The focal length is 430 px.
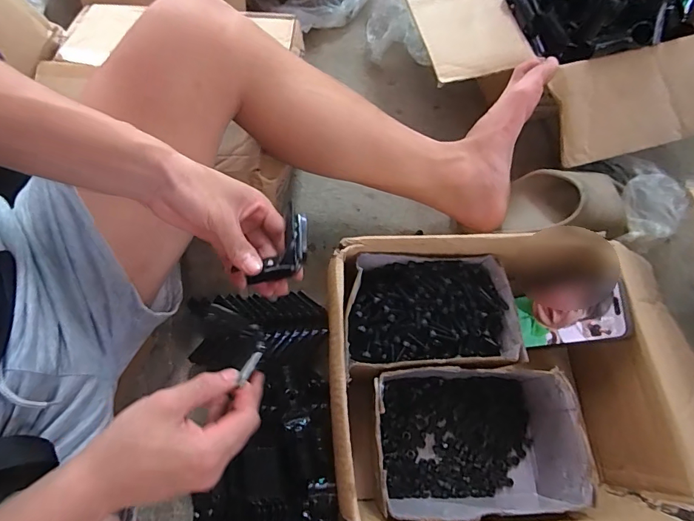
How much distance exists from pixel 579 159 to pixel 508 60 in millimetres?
167

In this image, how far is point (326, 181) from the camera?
663 millimetres

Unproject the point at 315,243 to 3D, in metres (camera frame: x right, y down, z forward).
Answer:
(-0.047, -0.024, 0.622)

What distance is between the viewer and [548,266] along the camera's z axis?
529 millimetres

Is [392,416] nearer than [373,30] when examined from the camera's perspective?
Yes

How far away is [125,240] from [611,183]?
64.0cm

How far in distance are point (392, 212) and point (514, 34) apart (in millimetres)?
290

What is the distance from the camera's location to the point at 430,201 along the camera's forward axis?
57.4 centimetres

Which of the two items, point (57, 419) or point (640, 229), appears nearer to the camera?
point (57, 419)

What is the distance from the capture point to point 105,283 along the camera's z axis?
0.433 meters

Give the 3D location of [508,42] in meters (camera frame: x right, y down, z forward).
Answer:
(0.217, -0.295, 0.604)

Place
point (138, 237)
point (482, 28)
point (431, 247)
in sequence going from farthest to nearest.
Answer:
point (482, 28) > point (431, 247) > point (138, 237)

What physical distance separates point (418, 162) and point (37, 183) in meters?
0.425

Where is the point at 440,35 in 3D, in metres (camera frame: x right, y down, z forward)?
(0.128, -0.312, 0.612)

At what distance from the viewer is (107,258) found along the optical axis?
43.0 cm

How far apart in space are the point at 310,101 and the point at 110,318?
325mm

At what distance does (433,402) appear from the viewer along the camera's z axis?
0.537 m

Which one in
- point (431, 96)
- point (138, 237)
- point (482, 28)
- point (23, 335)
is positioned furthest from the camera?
point (431, 96)

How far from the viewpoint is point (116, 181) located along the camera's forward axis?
362 millimetres

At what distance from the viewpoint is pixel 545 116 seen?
2.314 feet

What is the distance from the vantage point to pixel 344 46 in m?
0.756

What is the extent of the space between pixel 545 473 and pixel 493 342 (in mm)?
166

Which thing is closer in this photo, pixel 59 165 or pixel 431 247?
pixel 59 165
